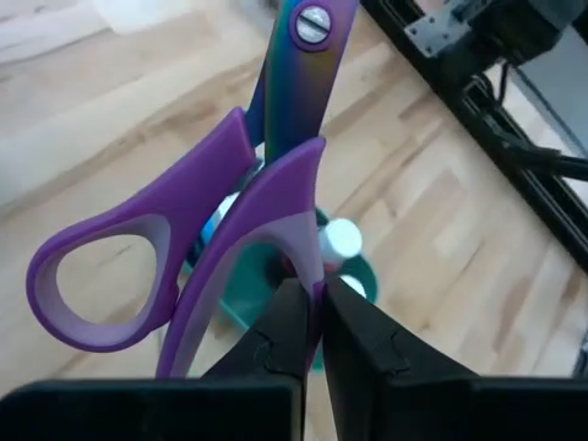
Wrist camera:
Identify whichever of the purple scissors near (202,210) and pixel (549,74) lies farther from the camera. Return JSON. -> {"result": "pixel (549,74)"}
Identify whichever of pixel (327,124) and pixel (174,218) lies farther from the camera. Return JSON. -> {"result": "pixel (327,124)"}
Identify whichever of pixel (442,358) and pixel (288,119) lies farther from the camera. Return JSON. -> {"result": "pixel (288,119)"}
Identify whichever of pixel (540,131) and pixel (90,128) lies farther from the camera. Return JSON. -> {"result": "pixel (540,131)"}
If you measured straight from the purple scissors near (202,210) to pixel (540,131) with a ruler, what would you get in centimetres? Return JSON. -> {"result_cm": 67.5}
